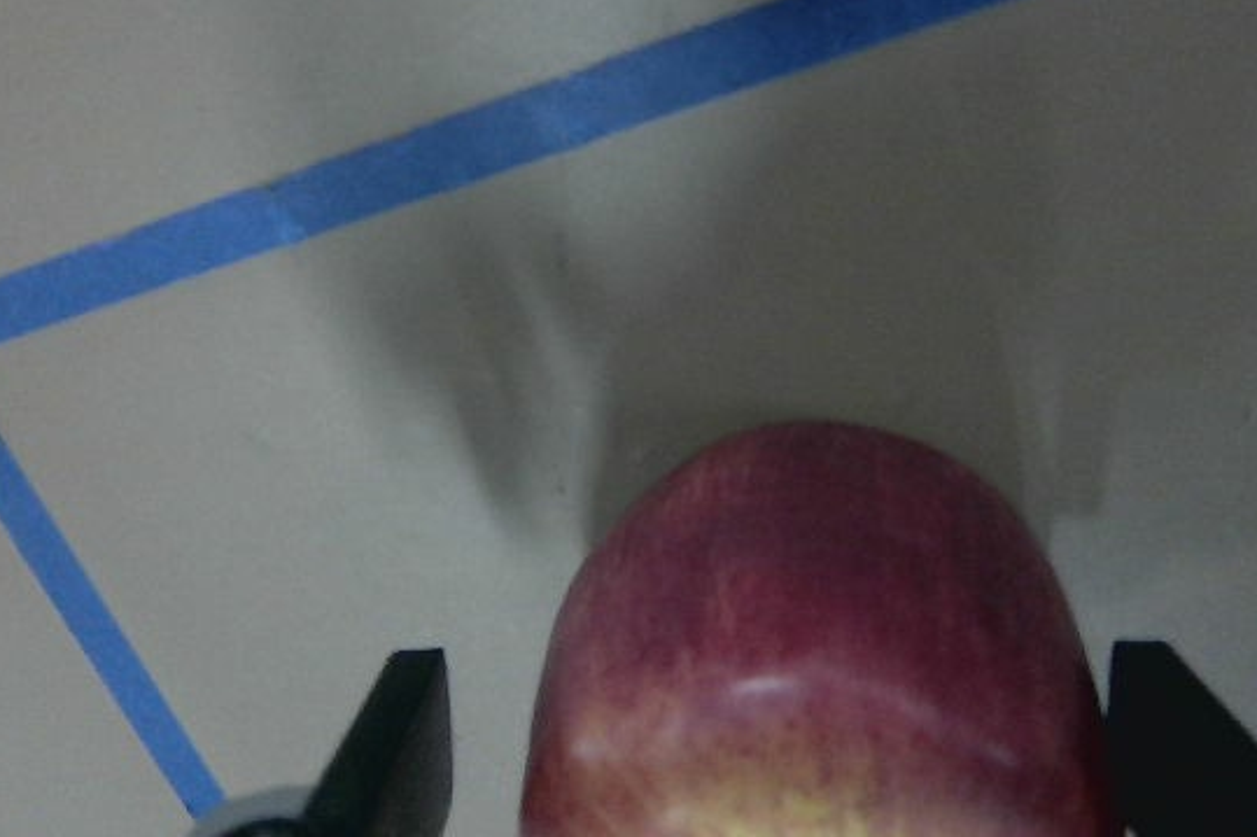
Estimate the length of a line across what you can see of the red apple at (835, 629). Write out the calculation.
Actual size ≈ 6.9 cm
Opposite edges: (556, 629), (1073, 629)
Apparent size = 1073 − 556 = 517 px
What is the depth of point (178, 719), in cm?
19.4
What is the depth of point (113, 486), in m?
0.18
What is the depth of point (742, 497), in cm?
14.4
